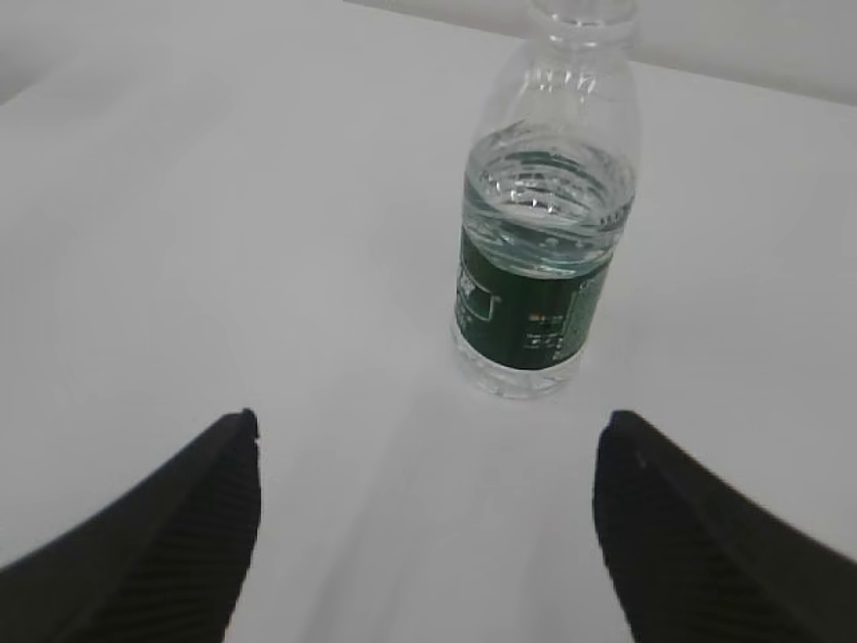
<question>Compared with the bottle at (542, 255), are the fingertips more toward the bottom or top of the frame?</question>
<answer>bottom</answer>
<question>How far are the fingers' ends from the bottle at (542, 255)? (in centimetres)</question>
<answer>11.6</answer>
